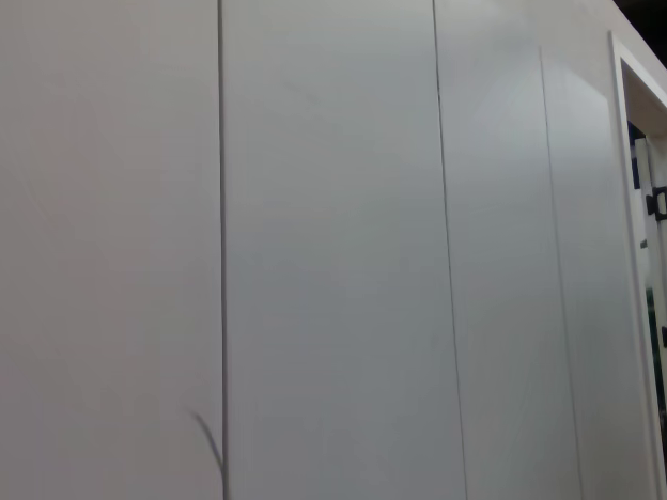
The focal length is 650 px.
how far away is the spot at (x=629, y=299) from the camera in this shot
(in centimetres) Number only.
133.7
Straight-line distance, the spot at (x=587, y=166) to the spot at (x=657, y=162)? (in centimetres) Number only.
69.5
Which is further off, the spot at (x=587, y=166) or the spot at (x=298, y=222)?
spot at (x=587, y=166)
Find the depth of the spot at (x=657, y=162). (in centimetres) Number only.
177.4
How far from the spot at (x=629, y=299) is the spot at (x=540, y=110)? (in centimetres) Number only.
50.1
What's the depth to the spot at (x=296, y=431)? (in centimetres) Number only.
56.7
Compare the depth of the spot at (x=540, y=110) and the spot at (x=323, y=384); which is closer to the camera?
spot at (x=323, y=384)
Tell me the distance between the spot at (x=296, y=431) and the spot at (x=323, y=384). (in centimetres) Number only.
5.2
